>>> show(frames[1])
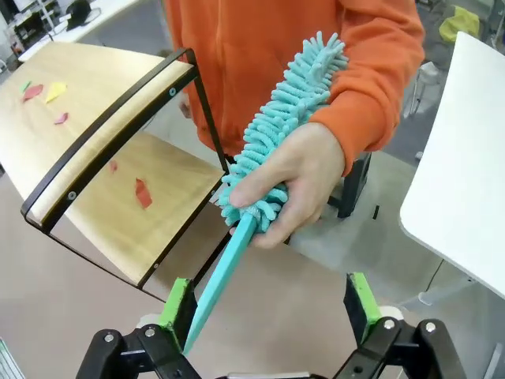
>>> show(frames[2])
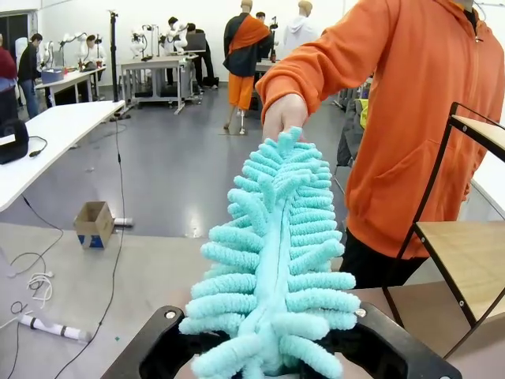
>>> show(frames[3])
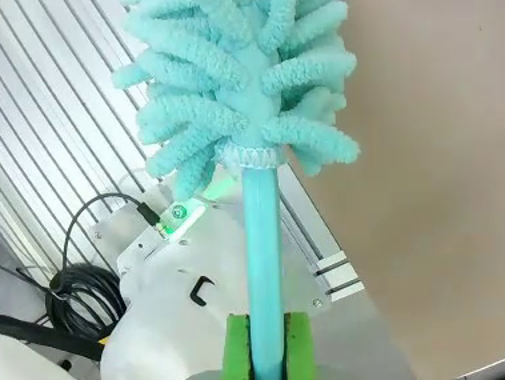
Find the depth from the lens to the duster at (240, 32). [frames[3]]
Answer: I'd say 10.8 centimeters.
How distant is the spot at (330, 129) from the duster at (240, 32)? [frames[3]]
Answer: approx 3.2 centimeters
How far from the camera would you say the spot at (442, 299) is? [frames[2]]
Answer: The spot at (442, 299) sits about 45.6 centimeters away.
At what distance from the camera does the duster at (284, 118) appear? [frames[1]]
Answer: 25.9 centimeters from the camera.
